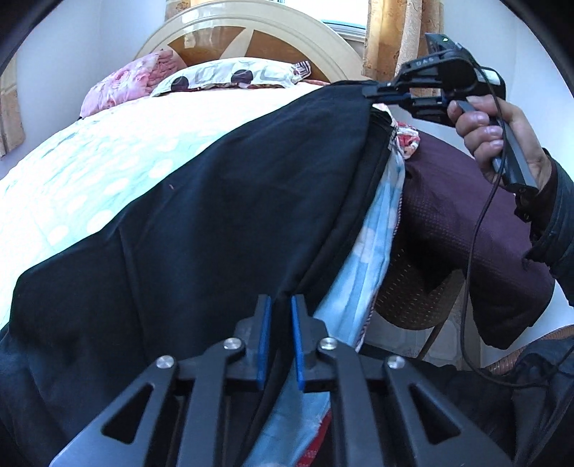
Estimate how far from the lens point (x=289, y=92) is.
46.1 cm.
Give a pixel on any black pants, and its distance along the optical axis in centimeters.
(x=215, y=215), 13.9 cm
